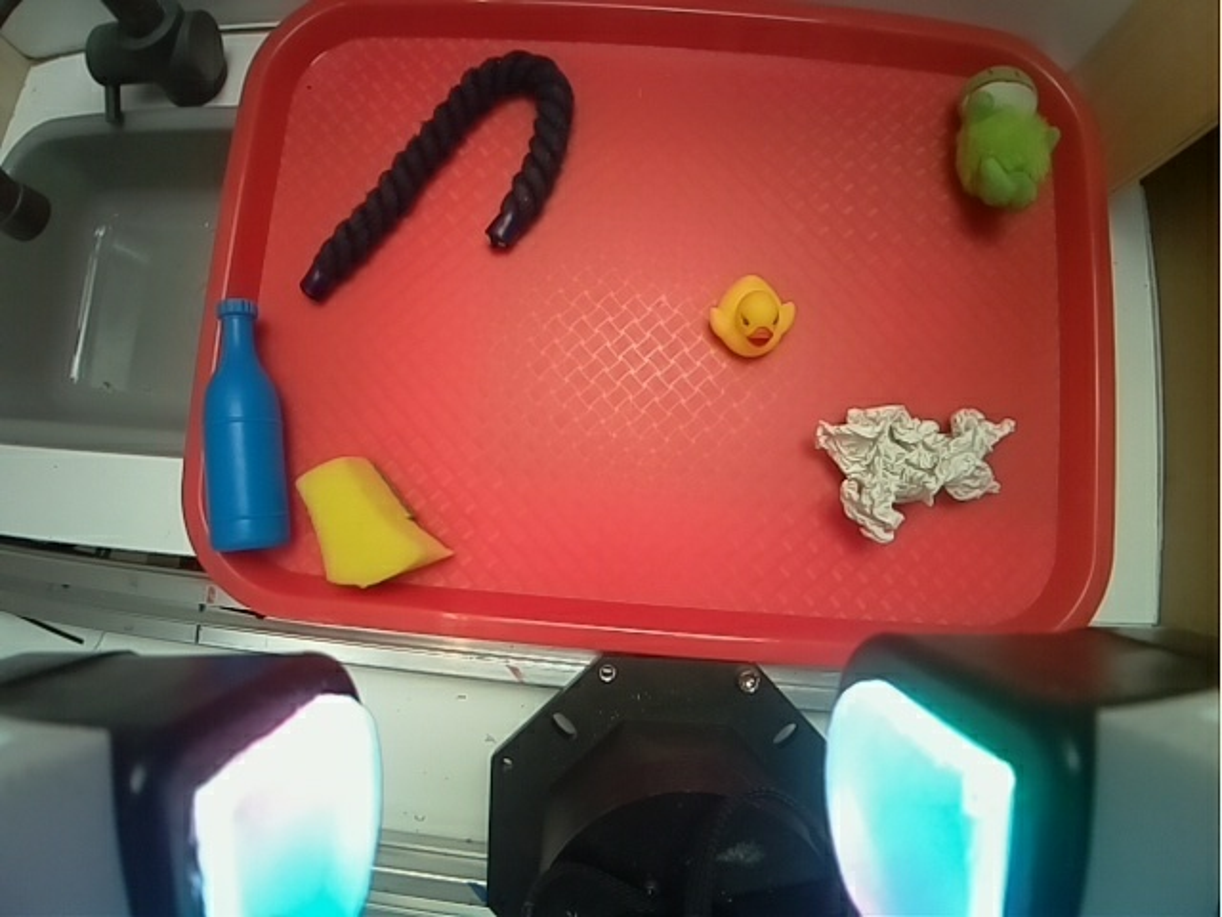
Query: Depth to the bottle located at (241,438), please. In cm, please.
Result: 26.6 centimetres
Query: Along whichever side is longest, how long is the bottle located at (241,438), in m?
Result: 0.111 metres
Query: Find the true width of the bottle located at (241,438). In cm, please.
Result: 3.2 centimetres
